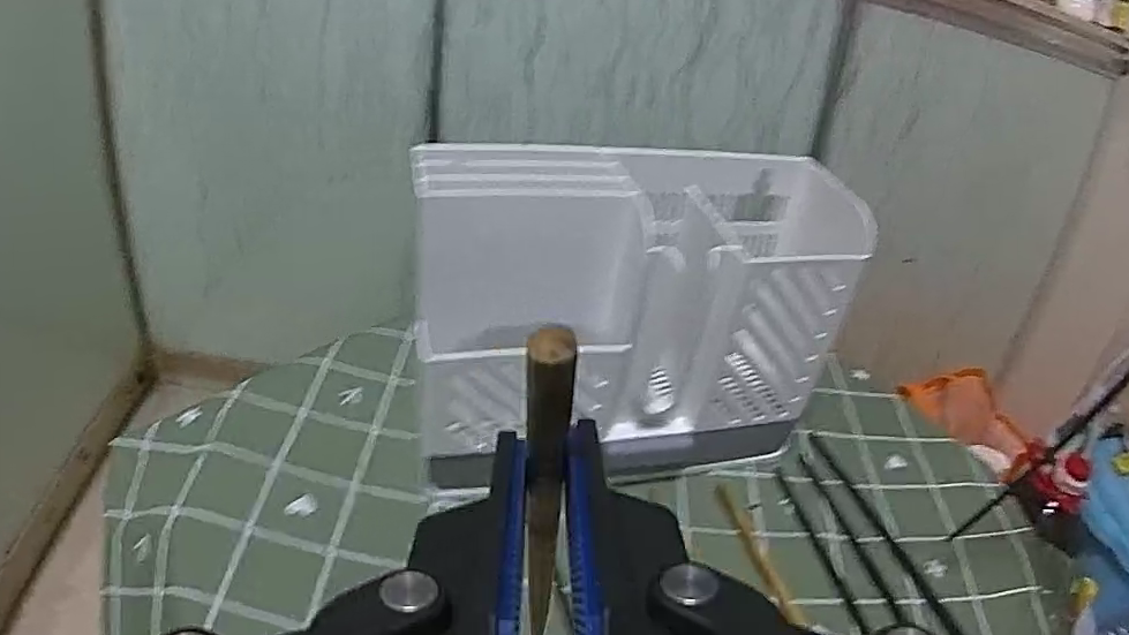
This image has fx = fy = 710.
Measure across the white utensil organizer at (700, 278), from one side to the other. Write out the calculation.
Actual size: about 18.2 cm
Opposite edges: (643, 150), (649, 468)
Size in pixels = sqrt((649 - 643)^2 + (468 - 150)^2) = 318 px
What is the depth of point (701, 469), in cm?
43.1
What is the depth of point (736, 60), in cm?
74.1
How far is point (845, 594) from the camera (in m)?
0.351
